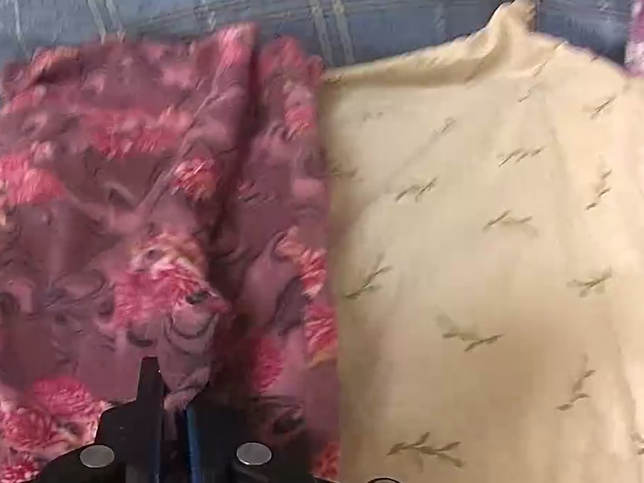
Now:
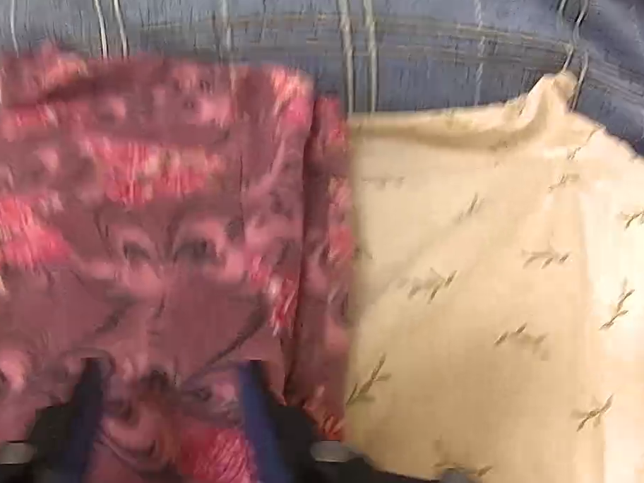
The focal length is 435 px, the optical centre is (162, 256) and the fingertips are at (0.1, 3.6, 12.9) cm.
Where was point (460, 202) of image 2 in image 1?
[436, 125]
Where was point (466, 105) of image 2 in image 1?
[433, 44]
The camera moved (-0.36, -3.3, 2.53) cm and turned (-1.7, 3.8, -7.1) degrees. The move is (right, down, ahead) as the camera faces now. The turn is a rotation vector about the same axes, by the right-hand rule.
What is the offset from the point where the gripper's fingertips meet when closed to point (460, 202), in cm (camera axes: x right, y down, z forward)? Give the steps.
In image 1: (436, 125)
Lens distortion: too large to triangulate
Depth ≈ 17.5 cm
Right of the camera ≈ 14.6 cm
Down from the camera ≈ -2.6 cm
From the fingertips = (right, down, depth) - fingertips = (14.6, -2.6, 17.5) - (0.1, 3.6, 12.9) = (14.5, -6.2, 4.6) cm
Between the fingers? no
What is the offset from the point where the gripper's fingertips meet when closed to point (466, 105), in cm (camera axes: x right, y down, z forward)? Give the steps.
In image 1: (433, 44)
Lens distortion: too large to triangulate
Depth ≈ 21.1 cm
Right of the camera ≈ 19.1 cm
Down from the camera ≈ -9.5 cm
From the fingertips = (right, down, depth) - fingertips = (19.1, -9.5, 21.1) - (0.1, 3.6, 12.9) = (19.0, -13.1, 8.2) cm
Between the fingers? no
